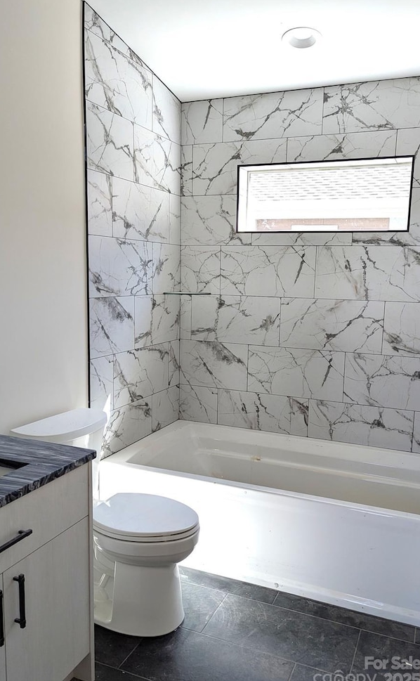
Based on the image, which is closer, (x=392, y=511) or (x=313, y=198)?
(x=392, y=511)

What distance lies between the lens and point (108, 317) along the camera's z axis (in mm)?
2975

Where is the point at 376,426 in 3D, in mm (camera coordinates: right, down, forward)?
(1048, 538, 3378)

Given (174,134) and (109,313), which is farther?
(174,134)

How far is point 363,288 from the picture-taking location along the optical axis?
332cm

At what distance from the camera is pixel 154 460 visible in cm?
330

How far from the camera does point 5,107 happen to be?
2157 millimetres

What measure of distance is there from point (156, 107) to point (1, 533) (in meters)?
2.73

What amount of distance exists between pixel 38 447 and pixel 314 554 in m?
1.42

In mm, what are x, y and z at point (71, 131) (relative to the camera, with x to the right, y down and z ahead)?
(-668, -1013, 2589)

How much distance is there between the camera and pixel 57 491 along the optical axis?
1698 millimetres

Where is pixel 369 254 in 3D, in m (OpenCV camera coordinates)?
(0.98, -0.53, 3.29)

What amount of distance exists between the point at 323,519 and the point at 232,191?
7.07 ft

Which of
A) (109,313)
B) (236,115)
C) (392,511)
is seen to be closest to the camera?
(392,511)

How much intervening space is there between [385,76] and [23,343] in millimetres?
2526

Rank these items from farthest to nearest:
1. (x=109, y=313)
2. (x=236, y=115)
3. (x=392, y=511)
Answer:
(x=236, y=115), (x=109, y=313), (x=392, y=511)

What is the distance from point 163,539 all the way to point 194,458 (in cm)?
148

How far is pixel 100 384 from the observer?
9.69 ft

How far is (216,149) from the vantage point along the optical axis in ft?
11.8

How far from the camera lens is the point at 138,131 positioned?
3154 millimetres

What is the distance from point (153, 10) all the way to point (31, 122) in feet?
2.78

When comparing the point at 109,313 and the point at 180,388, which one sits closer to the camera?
the point at 109,313

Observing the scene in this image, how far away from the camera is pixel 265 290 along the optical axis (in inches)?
140
